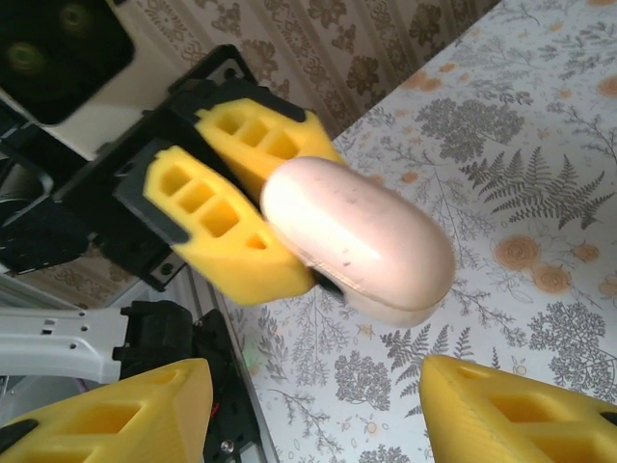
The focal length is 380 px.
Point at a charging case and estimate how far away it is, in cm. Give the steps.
Position in the image: (350, 229)
Endpoints: (269, 178), (443, 297)
Apparent size = √((443 - 269)² + (297 - 178)²) = 211 px
True size ≈ 5.3 cm
Depth = focal length · true size / apparent size = 380 · 5.3 / 211 = 9.5 cm
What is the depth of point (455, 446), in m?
0.074
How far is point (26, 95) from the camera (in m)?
0.111
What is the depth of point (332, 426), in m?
0.375
